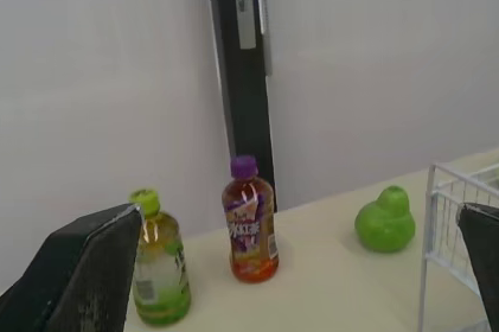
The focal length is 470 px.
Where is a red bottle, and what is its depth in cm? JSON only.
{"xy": [248, 196], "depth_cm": 52.3}
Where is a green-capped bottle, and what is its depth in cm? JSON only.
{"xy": [160, 279], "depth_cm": 48.5}
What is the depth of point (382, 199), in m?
0.586
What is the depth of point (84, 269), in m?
0.070
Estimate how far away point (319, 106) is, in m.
0.818
